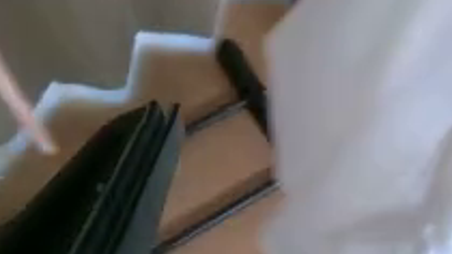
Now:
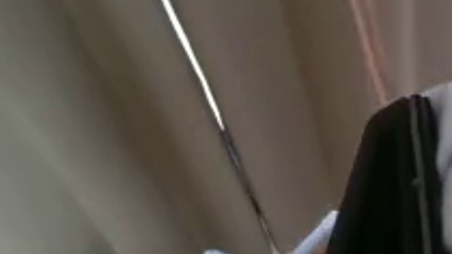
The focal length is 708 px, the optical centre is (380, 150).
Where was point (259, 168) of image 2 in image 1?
out of view
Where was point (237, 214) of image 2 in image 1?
out of view
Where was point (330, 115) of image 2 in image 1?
out of view
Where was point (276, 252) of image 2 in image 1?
out of view
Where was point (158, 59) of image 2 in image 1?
out of view
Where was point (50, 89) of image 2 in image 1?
out of view
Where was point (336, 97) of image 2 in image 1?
out of view
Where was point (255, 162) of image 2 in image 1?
out of view
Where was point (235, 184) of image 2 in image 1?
out of view
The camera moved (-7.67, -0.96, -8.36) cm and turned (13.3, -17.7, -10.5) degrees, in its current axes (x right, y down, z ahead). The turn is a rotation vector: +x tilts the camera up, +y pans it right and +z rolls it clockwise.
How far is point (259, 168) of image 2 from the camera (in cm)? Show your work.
In image 1: out of view, so can't triangulate
Estimated depth ~ 109.0 cm
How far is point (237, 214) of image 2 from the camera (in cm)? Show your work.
In image 1: out of view, so can't triangulate
Estimated depth ~ 116.9 cm
